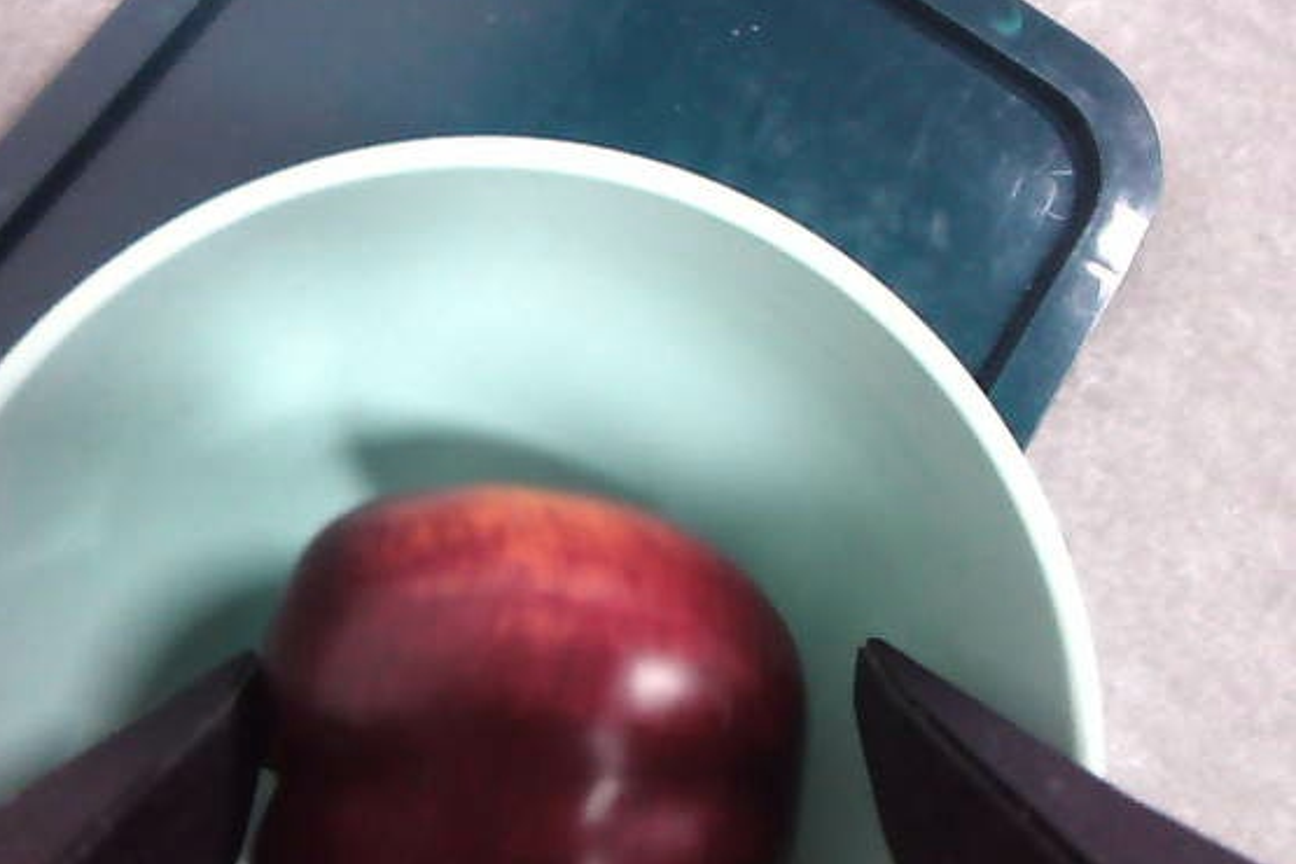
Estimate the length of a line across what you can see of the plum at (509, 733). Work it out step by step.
Actual size ≈ 5.6 cm
Endpoints: (274, 733), (802, 733)
Apparent size = 802 - 274 = 528 px
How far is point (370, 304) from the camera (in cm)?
13.0
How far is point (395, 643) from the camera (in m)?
0.103
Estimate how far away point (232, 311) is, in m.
0.119
